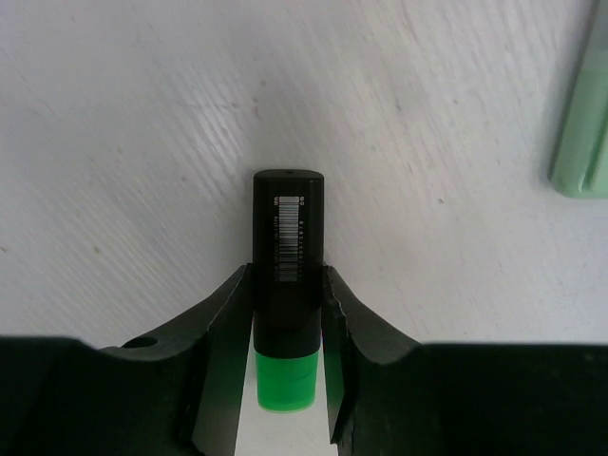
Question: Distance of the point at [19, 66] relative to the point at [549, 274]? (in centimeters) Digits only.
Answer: 20.8

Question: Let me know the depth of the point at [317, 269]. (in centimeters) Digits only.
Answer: 13.6

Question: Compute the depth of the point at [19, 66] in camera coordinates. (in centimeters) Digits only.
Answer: 12.0

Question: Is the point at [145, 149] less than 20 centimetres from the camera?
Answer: yes

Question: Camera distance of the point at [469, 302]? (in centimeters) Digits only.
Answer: 15.7

